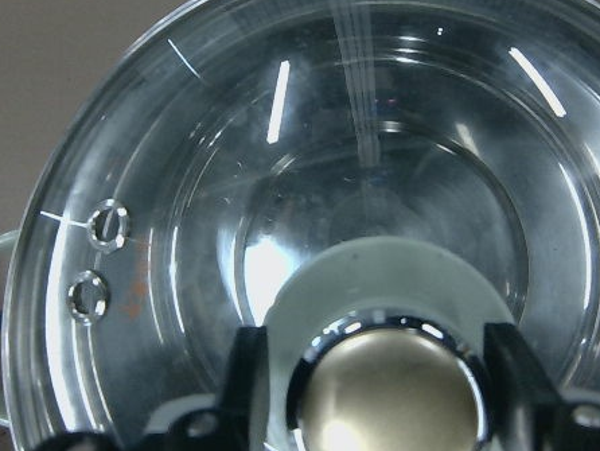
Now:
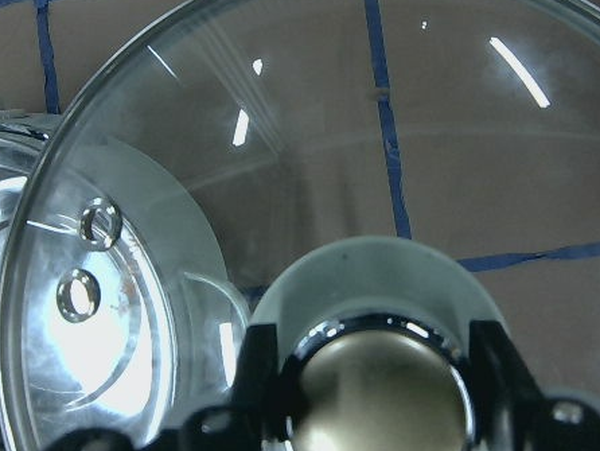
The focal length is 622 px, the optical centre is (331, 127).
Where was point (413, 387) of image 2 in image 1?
moved
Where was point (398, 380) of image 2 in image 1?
moved
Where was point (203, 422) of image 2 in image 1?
on the gripper
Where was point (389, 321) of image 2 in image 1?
moved
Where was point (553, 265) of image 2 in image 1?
out of view
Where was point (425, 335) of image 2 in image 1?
moved
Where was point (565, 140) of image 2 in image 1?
out of view
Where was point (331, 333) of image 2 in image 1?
moved
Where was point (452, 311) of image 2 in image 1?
moved
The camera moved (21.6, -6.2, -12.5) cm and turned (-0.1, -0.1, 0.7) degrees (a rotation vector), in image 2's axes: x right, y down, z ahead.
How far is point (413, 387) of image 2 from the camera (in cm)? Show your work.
Match in image 1: it moved, so can't triangulate
Depth ≈ 13.4 cm
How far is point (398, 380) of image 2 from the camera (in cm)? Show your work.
Match in image 1: it moved, so can't triangulate
Depth ≈ 13.5 cm
